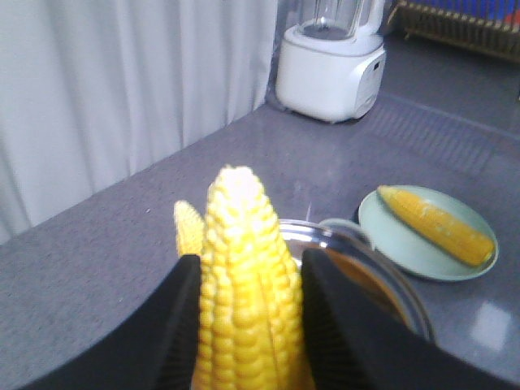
Is the corn at [465, 243]'s width under 70 mm? Format: JSON
Answer: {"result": true}
The white appliance at [333, 56] and the corn at [465, 243]: which of them is farther from the lens? Format: JSON
Answer: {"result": "white appliance"}
What's the length of the vector from the corn at [465, 243] to the green plate at [410, 251] (mm)? Format: JSON
Answer: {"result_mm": 75}
